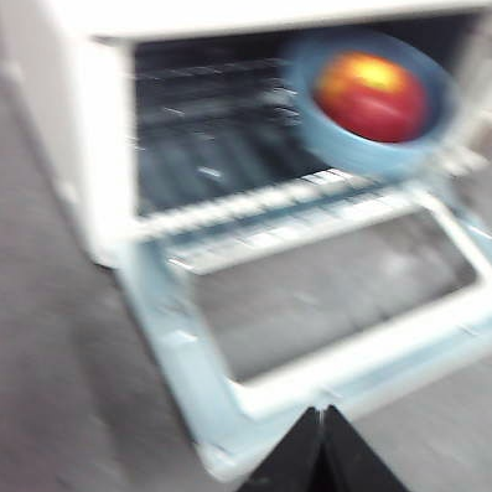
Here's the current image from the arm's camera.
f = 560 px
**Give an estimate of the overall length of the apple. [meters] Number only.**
0.088

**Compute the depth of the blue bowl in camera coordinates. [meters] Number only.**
0.415

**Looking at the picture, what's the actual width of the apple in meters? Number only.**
0.059

